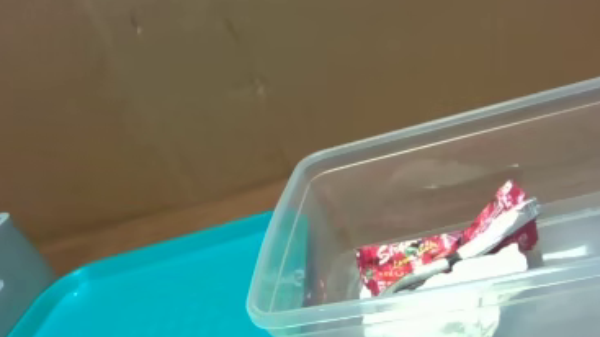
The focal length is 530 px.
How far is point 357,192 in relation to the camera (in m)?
0.404

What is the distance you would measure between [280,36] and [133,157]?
248 mm

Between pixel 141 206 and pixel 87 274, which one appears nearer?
pixel 87 274

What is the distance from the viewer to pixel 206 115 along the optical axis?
2.083 feet

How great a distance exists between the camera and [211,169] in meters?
0.669

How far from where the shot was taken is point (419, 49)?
56.6 cm

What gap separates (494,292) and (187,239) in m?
0.400

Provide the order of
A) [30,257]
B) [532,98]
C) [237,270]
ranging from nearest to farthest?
[532,98] < [237,270] < [30,257]

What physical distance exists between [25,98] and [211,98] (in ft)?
0.765

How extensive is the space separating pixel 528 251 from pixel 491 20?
0.283 m

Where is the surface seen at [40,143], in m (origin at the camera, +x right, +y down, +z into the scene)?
(-0.328, -0.032, 0.684)

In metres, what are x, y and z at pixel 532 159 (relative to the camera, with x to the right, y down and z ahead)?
(0.169, -0.007, 0.379)

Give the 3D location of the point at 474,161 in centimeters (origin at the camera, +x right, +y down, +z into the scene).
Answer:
(12.8, -0.5, 38.4)

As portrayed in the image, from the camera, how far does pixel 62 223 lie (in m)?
0.742

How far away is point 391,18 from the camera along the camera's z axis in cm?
55.5

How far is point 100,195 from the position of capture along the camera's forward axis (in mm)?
711

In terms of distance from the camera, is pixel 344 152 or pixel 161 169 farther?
pixel 161 169

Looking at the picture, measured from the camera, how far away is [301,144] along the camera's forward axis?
0.637 meters

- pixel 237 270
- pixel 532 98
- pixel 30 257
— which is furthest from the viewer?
pixel 30 257

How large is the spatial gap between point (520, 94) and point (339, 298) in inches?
13.17

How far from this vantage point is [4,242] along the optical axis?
0.545 m

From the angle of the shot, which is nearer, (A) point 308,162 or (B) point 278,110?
(A) point 308,162

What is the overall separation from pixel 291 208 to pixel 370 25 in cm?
28.7
